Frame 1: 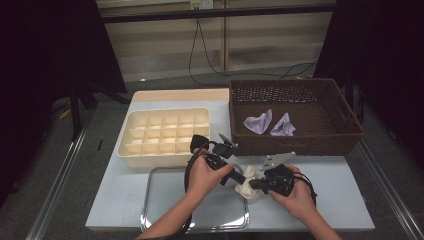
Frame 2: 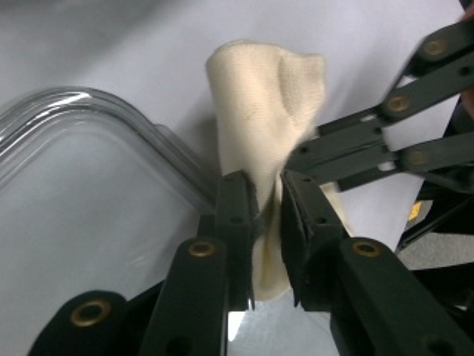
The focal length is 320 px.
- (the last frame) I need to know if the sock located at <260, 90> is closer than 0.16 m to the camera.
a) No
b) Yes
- b
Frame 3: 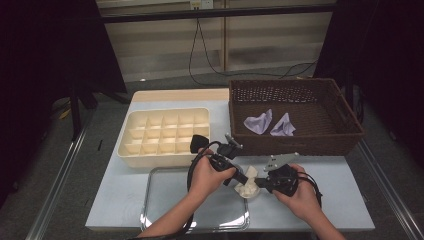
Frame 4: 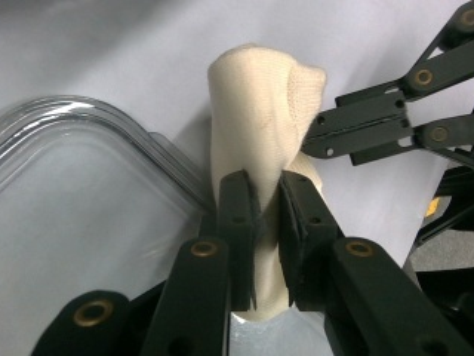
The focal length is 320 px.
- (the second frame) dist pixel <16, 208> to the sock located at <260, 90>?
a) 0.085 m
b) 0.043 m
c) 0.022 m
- a
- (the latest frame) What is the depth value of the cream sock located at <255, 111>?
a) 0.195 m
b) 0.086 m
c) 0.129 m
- b
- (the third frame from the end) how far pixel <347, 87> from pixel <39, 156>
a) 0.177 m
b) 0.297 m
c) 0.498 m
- a
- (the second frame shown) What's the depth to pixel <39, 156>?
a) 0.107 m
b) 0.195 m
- a
